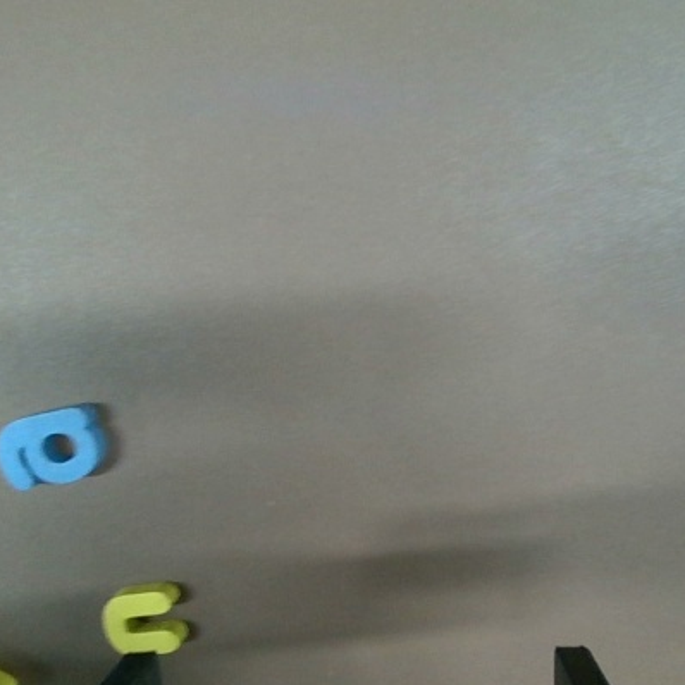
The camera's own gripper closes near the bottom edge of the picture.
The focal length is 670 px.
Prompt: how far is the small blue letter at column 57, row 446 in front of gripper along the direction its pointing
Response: 2.3 inches

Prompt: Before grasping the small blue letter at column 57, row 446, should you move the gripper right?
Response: no

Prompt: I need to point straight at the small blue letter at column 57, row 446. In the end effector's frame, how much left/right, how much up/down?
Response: left 4.0 inches, then up 1.7 inches

